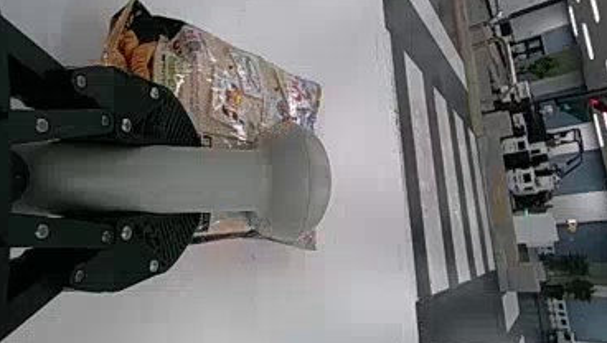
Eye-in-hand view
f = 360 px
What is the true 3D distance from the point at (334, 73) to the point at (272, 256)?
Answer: 0.28 meters
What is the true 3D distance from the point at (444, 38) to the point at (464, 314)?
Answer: 3.84 meters
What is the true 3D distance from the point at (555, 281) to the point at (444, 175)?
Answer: 11.59 meters
